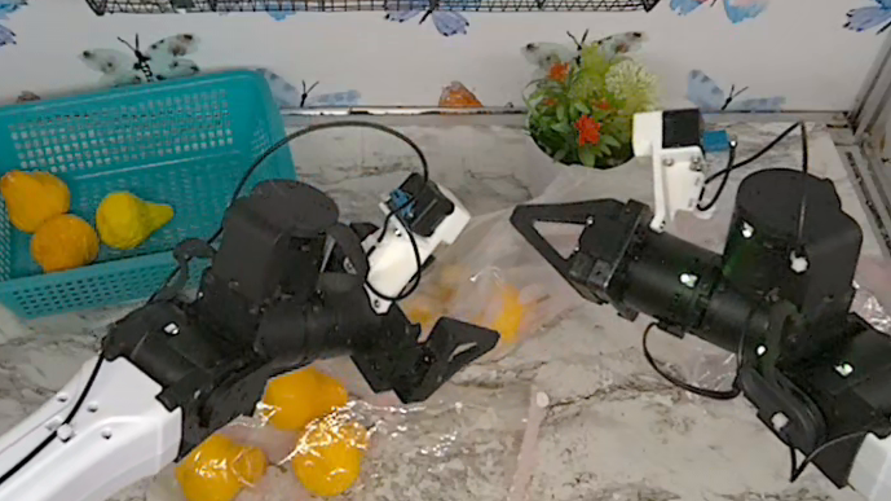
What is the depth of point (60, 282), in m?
0.987
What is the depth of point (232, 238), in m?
0.578
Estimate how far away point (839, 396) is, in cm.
54.2
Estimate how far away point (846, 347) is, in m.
0.593
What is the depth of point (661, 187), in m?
0.661
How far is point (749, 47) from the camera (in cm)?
118.0
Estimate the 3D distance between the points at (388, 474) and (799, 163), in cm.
64.9
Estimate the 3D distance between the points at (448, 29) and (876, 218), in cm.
55.7
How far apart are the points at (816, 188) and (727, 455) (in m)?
0.463
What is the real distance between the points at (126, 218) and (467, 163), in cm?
41.3
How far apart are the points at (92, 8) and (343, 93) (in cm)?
40.5
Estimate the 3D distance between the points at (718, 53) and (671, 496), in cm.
54.5
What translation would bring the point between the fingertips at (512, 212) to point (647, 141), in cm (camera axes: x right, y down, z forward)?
8.6, -4.9, -4.4
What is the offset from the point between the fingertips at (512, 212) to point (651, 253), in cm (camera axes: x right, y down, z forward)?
7.8, 2.6, -7.7
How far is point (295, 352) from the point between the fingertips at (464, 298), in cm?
16.6
